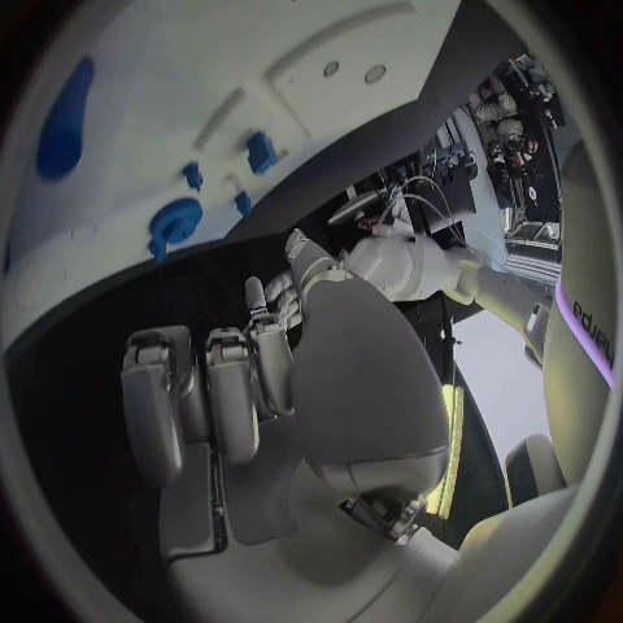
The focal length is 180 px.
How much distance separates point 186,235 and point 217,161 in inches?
3.08

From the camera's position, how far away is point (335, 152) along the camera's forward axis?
0.792 ft

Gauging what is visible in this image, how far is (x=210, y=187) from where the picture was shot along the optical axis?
15.9 centimetres

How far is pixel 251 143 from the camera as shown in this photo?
0.119 metres

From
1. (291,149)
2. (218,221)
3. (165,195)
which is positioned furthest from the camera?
(218,221)

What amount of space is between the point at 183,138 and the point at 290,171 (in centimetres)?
17.9

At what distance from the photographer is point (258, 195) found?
0.839 feet

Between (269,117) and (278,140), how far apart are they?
37 mm

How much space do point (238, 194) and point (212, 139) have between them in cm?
12.0

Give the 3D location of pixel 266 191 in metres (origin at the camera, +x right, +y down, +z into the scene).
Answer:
(-0.064, -0.155, 0.257)

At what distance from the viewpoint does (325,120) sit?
0.141 metres

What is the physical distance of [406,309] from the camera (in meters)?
2.517

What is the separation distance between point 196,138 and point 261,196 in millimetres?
184

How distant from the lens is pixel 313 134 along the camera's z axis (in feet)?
0.529

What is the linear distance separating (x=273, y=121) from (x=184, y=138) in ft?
0.236

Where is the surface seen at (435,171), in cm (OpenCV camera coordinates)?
(92.6, -79.5, 90.8)

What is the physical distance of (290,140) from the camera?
0.500 feet

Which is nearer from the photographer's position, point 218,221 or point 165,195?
point 165,195

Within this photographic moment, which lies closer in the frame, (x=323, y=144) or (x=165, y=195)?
(x=165, y=195)

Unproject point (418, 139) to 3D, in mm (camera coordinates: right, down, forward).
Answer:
(293, -357, 319)

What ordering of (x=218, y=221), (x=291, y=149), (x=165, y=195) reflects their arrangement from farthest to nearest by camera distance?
(x=218, y=221)
(x=291, y=149)
(x=165, y=195)

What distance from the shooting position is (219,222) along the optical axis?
254mm
